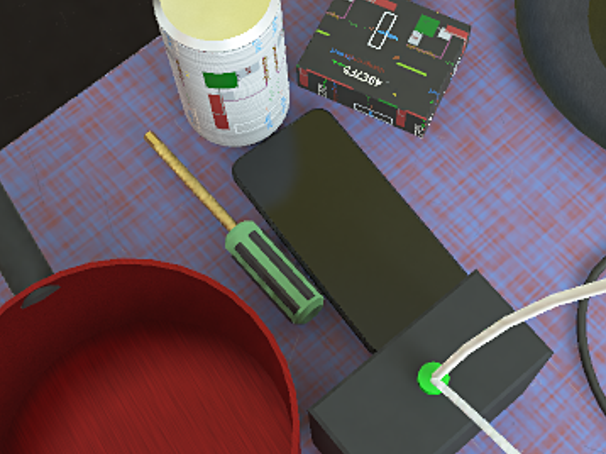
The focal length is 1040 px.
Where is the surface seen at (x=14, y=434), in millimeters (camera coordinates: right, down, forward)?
(-157, 113, 583)

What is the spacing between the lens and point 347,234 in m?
0.613

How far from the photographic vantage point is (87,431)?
58.2 centimetres

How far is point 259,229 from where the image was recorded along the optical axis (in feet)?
1.991

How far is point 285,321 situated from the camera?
0.604 metres

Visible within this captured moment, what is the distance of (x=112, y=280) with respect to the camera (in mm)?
538

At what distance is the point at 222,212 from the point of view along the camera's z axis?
24.13 inches

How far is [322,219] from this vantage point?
617mm

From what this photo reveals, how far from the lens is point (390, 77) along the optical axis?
0.629 meters

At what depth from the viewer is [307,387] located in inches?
23.23
